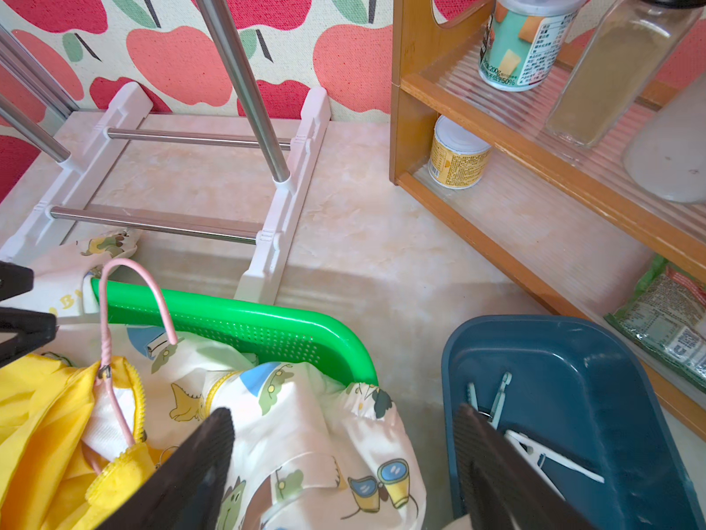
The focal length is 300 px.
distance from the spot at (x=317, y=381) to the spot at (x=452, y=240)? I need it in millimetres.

251

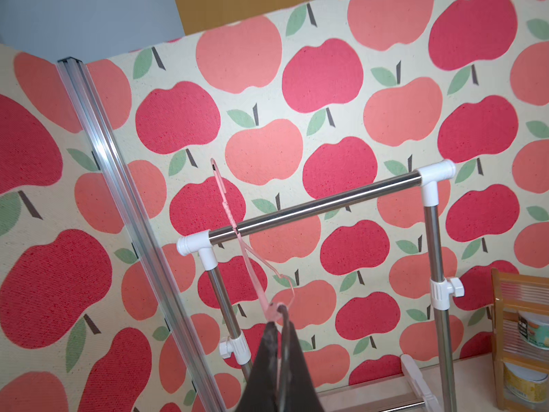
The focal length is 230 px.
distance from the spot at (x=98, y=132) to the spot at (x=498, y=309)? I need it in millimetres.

893

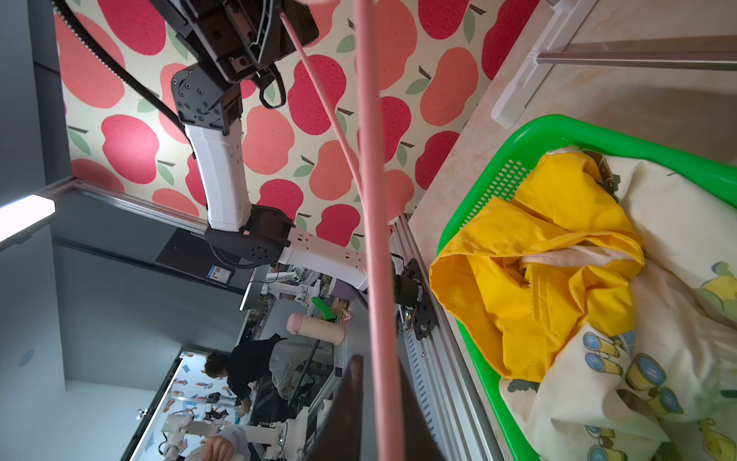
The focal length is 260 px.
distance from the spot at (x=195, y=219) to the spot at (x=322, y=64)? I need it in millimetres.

585

